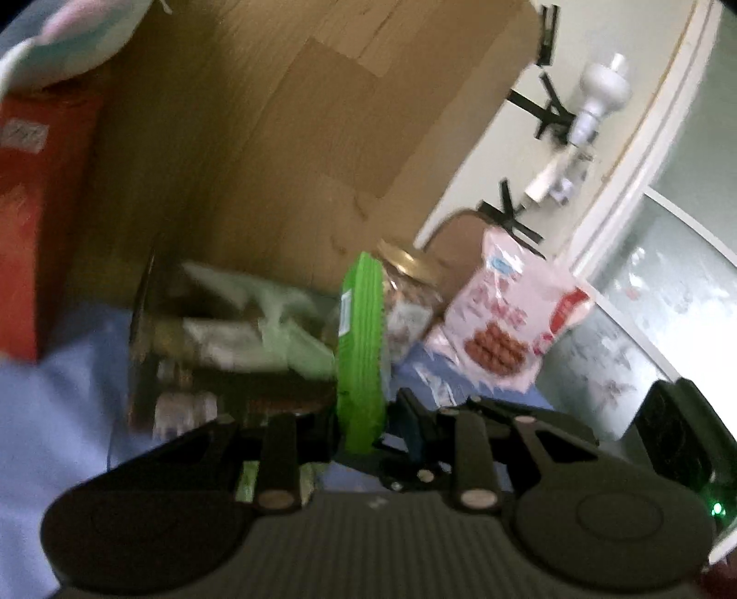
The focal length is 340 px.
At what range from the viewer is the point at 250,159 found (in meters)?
0.290

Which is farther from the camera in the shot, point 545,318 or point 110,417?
point 545,318

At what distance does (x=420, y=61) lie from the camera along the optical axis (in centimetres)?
28.0

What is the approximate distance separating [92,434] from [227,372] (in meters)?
0.115

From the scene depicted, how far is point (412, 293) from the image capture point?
39.1 cm

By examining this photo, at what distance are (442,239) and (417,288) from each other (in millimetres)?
122

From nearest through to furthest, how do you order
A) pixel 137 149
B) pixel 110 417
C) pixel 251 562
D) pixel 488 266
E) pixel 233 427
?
pixel 251 562 → pixel 233 427 → pixel 110 417 → pixel 137 149 → pixel 488 266

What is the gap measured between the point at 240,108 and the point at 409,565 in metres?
0.333

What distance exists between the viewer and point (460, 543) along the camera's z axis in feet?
0.153

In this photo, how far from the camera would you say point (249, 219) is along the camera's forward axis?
334mm

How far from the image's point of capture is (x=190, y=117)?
233mm

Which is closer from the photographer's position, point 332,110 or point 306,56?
point 306,56

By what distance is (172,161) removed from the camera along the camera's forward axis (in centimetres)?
25.1

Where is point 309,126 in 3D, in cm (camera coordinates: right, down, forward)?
(-6.5, -18.5, 29.2)

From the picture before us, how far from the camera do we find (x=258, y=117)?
265mm

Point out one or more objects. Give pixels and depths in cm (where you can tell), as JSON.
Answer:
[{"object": "jar", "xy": [409, 294], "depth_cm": 38.9}, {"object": "blue cloth", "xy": [55, 414]}, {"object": "green cracker packet", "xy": [361, 349]}, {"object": "pink snack bag", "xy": [501, 318], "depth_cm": 50.3}]

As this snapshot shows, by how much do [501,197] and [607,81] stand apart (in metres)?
0.254

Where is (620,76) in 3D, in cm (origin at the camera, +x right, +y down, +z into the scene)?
(31.4, -30.9, 27.2)
